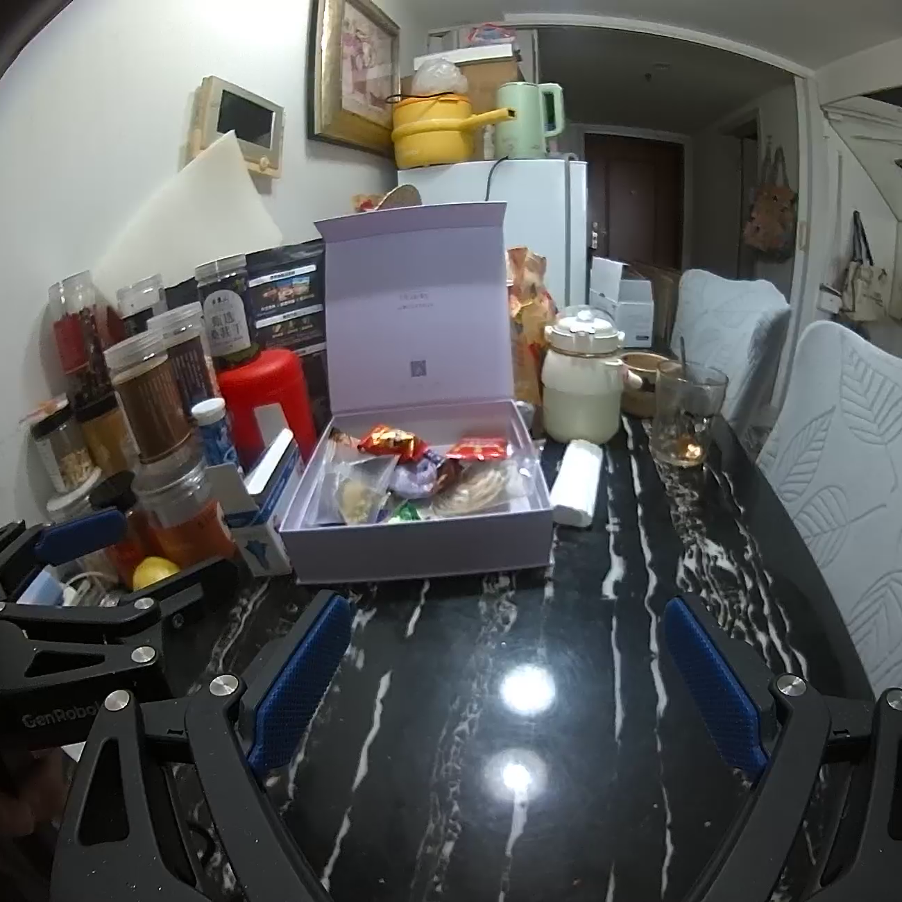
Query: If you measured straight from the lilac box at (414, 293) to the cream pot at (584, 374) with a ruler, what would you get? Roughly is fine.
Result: about 224 millimeters
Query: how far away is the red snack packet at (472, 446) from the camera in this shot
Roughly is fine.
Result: about 433 millimeters
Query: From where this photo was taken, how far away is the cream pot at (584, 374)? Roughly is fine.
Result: about 462 millimeters
